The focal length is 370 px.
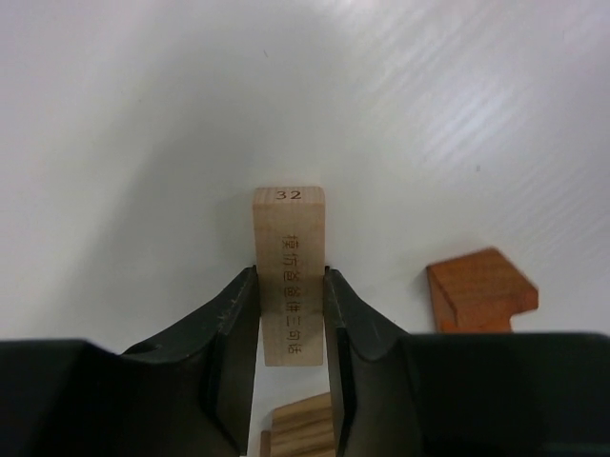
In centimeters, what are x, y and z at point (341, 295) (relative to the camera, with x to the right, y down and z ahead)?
(1.0, 1.9, 10.9)

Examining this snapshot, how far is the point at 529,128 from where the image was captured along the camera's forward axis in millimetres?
131

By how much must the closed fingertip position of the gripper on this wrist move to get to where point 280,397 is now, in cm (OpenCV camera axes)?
(-0.7, 6.5, 3.5)

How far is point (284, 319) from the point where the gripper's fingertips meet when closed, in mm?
17

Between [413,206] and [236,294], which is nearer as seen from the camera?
[236,294]

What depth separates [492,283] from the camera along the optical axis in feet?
0.441

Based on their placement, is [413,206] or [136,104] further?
[413,206]

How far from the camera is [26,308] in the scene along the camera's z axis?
0.500 ft

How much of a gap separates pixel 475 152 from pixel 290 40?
0.246 ft

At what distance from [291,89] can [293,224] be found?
0.044m

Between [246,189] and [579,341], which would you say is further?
[246,189]

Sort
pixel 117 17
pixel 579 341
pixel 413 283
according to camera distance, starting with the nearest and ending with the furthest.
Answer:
pixel 579 341 < pixel 117 17 < pixel 413 283

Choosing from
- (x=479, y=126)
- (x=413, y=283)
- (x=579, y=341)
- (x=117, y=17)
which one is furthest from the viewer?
(x=413, y=283)

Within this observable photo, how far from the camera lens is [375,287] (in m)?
0.158

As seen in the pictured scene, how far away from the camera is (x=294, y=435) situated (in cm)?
17.2

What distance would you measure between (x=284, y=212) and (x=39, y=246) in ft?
0.314

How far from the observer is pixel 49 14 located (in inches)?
4.23

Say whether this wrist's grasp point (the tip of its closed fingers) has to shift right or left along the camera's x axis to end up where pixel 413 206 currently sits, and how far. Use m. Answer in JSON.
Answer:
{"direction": "right", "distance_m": 0.046}

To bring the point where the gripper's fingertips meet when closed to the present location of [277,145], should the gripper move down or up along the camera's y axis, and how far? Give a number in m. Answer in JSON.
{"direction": "up", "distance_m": 0.047}

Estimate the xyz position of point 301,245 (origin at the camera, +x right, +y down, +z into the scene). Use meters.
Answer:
(-0.002, 0.006, 0.131)

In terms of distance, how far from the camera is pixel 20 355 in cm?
3.3

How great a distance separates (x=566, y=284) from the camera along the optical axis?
0.163 meters

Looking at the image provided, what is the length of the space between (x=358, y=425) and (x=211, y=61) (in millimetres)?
107

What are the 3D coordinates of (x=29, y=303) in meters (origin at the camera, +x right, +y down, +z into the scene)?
(-0.114, 0.030, 0.151)

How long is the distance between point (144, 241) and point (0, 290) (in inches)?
2.53

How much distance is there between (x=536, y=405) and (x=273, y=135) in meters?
0.111

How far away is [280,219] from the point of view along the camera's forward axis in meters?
0.126
